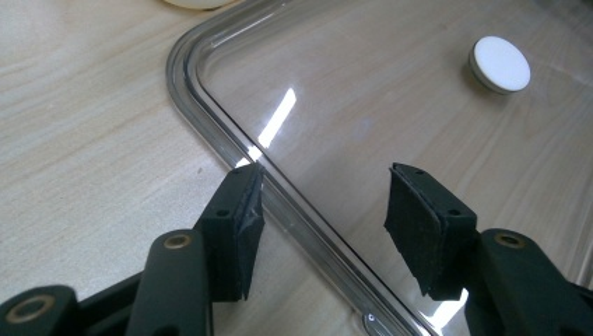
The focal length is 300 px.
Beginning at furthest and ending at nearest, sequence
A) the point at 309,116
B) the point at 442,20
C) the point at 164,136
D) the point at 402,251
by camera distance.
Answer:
the point at 442,20 → the point at 309,116 → the point at 164,136 → the point at 402,251

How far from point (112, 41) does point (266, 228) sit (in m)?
0.099

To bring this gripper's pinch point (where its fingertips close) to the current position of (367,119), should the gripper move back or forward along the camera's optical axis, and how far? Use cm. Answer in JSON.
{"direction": "forward", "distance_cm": 3.2}

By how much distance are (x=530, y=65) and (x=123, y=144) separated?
25.1cm

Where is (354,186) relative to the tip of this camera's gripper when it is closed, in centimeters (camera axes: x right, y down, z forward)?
(1.5, 0.0, 1.5)

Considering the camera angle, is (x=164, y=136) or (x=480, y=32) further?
(x=480, y=32)

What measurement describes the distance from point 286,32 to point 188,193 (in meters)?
0.095

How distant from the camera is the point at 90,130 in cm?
10.8

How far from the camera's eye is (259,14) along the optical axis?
15.2 cm

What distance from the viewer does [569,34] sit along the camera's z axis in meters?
0.240

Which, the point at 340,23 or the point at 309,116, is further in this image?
the point at 340,23

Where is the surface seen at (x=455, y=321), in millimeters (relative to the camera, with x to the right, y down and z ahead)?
(60, 58, 115)

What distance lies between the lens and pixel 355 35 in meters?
0.166

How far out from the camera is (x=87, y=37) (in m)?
0.122

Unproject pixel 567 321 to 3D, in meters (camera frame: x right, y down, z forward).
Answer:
(0.041, 0.023, 0.046)

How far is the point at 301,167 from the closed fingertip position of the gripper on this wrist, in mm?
16

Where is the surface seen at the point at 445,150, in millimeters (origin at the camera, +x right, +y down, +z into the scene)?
(75, -9, 152)

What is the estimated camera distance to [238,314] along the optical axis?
98 mm

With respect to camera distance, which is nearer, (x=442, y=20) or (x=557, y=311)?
(x=557, y=311)

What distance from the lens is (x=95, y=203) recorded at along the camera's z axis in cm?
9.9

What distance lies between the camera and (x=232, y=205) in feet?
0.237

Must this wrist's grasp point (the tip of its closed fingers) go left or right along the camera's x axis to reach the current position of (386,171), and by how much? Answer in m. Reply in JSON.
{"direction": "right", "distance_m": 0.031}

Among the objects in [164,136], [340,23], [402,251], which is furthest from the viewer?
[340,23]

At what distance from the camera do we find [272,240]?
0.111 meters

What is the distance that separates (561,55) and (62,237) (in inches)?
12.45

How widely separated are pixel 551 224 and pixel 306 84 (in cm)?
14.3

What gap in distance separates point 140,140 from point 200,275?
0.075 meters
